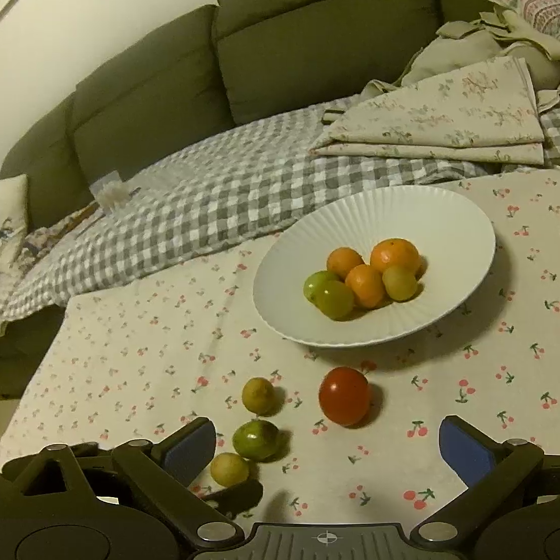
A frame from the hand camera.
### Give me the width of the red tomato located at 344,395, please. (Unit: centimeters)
approximately 3.7 centimeters

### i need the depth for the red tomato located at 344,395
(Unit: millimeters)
approximately 236 millimeters

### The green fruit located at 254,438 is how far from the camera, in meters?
approximately 0.241 meters

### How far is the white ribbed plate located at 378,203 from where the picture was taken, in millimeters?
approximately 373 millimeters

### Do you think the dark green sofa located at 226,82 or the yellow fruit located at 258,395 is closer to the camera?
the yellow fruit

